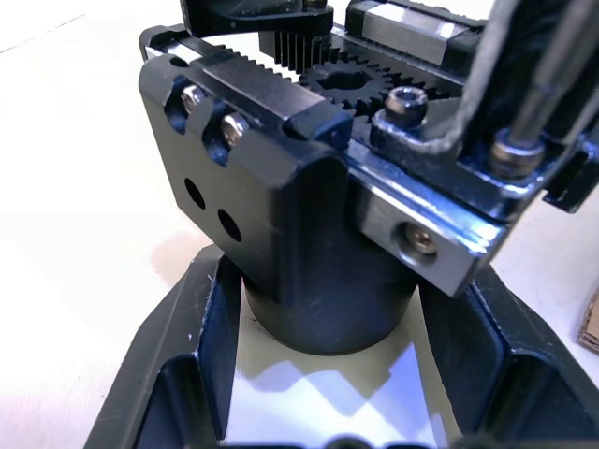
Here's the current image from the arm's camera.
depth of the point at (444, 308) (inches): 3
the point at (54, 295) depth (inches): 4
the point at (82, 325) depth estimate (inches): 4
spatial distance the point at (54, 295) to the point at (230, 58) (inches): 3
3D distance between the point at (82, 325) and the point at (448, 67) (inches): 4
